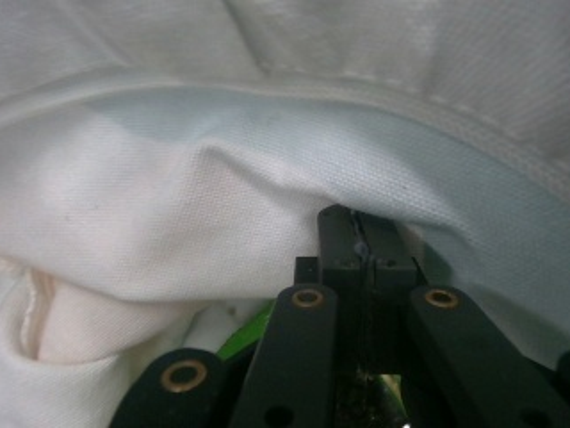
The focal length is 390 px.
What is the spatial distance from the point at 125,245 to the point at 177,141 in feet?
0.098

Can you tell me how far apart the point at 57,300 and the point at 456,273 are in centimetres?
10.5

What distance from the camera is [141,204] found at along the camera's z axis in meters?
0.103

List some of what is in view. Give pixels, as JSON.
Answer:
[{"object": "bag", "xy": [209, 205]}]

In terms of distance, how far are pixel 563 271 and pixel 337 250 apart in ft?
0.161

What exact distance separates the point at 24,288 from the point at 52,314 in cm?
1.5

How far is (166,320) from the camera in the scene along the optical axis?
0.100 m

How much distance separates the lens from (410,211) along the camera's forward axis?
0.080m

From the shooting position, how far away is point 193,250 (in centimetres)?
10.6

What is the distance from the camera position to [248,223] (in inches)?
3.98

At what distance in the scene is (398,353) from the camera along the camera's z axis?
0.253 feet

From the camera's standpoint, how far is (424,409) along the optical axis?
66 mm

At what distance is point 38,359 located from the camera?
0.369ft

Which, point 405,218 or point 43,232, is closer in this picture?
point 405,218

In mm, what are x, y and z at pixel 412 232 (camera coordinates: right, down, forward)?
(30, 4, 87)

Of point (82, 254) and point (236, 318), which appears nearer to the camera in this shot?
point (82, 254)

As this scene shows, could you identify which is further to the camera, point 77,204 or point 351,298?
point 77,204

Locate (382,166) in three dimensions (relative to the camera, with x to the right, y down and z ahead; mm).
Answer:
(23, -11, 90)
